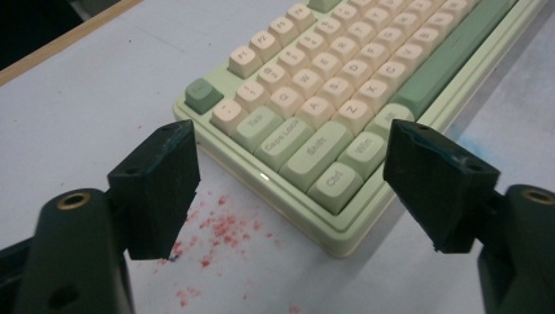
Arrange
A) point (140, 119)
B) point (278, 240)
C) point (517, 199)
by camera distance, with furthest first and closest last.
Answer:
point (140, 119) > point (278, 240) > point (517, 199)

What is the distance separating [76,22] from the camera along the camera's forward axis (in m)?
1.357

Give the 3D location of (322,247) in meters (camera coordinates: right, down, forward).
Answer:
(0.022, 0.045, 0.141)

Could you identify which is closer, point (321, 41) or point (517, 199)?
point (517, 199)

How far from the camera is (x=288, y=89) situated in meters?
0.170

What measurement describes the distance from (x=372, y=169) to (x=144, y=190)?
10.3 centimetres

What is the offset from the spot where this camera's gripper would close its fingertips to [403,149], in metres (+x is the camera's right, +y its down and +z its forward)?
(0.039, 0.002, -0.009)

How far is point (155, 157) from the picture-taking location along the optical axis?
0.082 m

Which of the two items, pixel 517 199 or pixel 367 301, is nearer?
pixel 517 199

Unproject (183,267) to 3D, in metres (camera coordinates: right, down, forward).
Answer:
(-0.051, 0.059, 0.153)

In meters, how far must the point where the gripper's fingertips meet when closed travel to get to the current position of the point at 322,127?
0.049

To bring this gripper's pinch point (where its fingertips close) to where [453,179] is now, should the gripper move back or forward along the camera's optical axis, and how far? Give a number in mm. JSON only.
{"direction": "back", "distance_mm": 31}

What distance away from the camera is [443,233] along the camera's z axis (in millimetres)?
80

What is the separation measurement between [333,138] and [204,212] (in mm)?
87

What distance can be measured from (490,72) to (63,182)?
0.303 meters

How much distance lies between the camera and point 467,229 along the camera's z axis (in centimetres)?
7.7

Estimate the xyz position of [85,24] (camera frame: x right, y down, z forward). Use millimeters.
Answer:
(-279, -194, 410)

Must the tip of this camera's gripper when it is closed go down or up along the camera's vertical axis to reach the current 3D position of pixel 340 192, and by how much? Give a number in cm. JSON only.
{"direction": "down", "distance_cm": 2.1}

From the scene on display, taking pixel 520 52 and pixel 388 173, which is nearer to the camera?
pixel 388 173

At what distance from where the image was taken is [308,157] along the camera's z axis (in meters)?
0.142

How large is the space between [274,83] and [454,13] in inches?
5.01

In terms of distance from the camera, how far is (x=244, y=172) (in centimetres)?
15.6

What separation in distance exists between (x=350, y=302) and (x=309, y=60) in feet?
0.463

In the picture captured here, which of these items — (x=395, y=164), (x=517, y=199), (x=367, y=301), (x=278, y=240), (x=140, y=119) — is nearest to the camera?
(x=517, y=199)

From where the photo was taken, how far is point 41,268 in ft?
0.177

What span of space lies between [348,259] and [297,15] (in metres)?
0.167

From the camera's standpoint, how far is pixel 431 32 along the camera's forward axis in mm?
177
